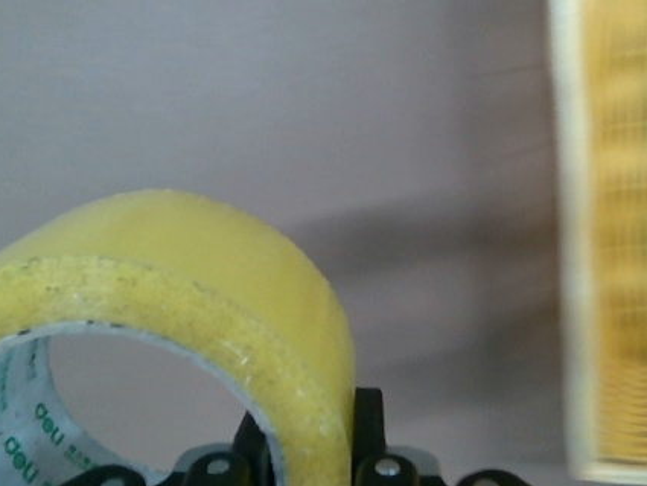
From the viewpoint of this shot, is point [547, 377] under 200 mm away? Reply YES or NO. NO
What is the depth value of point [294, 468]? 13.1 cm
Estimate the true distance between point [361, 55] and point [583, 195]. 13.7 cm
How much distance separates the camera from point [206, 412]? 36.6 cm
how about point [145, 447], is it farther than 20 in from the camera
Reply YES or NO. NO
